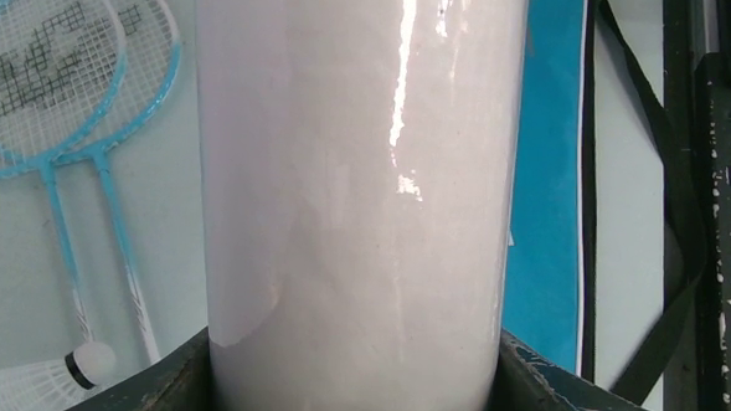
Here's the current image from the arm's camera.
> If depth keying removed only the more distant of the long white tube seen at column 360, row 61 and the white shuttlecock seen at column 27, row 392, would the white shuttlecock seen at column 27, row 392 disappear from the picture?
yes
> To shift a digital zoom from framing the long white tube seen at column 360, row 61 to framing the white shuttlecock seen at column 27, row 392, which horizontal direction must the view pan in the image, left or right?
left
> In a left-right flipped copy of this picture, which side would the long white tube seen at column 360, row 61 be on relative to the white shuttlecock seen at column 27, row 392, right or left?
left
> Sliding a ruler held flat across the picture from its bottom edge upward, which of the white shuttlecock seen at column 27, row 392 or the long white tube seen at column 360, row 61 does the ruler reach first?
the white shuttlecock
